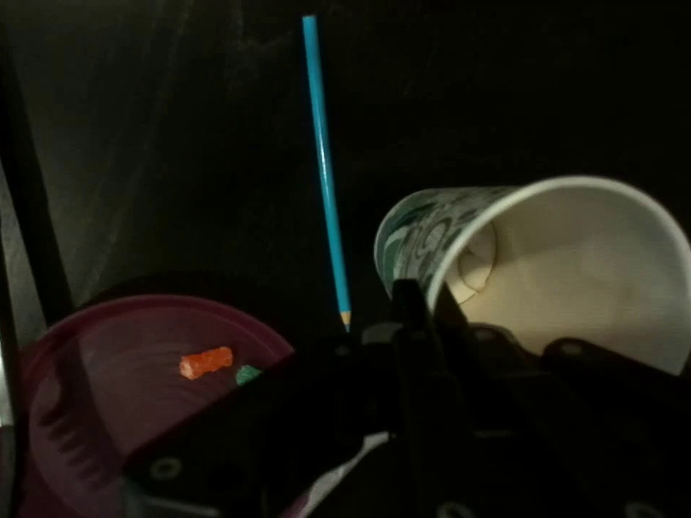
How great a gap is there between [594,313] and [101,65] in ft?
0.807

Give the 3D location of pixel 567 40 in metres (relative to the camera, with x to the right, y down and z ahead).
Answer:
(0.124, -0.123, 0.303)

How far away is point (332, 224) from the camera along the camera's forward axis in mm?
299

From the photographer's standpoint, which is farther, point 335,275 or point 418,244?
point 335,275

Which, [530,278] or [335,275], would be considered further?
[335,275]

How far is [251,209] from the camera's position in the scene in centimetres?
28.8

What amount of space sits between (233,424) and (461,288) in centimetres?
19.5

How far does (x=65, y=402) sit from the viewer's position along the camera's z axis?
0.291 m

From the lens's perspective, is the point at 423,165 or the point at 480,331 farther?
the point at 423,165

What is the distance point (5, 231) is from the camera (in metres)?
0.261

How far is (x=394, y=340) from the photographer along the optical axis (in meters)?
0.127

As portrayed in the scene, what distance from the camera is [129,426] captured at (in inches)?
11.96

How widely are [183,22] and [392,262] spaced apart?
0.156m

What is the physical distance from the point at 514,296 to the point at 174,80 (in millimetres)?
197

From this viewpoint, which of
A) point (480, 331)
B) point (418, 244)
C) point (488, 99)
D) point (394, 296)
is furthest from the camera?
point (488, 99)

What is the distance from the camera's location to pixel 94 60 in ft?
0.819

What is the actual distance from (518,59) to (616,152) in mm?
89

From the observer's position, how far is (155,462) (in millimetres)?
84

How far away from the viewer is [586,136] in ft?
1.063

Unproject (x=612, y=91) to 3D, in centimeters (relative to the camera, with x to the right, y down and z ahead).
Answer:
(15.6, -9.9, 31.9)

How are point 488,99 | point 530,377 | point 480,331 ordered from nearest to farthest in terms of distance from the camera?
point 530,377 → point 480,331 → point 488,99

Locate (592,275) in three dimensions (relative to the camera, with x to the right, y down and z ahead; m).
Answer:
(0.094, 0.007, 0.207)

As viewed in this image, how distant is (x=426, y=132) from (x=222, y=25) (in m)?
0.122
